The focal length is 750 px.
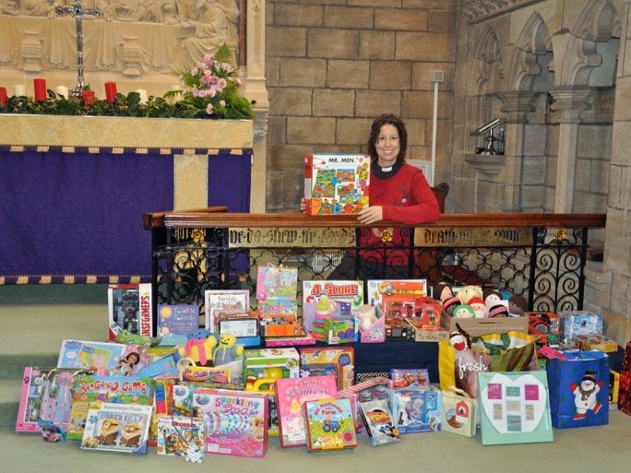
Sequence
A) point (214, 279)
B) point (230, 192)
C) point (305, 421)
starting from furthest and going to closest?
point (230, 192), point (214, 279), point (305, 421)

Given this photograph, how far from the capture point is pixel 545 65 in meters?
7.05

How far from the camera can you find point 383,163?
4633mm

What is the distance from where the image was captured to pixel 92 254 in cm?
543

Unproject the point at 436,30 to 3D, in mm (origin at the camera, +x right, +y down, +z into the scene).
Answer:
(1333, -2261, 8227)

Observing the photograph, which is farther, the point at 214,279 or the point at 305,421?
the point at 214,279

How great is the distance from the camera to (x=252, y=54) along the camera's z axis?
719 cm

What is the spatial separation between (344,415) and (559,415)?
1196mm

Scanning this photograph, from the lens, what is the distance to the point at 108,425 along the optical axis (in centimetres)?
371

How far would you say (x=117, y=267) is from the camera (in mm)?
5457

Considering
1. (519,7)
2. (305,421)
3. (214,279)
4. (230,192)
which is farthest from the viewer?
(519,7)

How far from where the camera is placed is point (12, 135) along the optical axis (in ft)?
17.2

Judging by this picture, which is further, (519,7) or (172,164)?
(519,7)

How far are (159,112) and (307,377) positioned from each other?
8.48ft

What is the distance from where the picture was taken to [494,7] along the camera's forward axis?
740 centimetres

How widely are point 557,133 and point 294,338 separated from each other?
3.93m

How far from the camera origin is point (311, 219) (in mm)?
4352

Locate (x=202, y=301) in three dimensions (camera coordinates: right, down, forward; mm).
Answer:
(-823, 470, 5449)

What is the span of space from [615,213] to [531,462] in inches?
82.4

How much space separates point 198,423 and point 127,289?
1.07 meters

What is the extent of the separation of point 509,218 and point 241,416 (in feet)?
6.75

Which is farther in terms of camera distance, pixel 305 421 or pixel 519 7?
pixel 519 7

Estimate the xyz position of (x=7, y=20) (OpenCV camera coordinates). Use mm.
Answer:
(-2838, -1992, 6906)
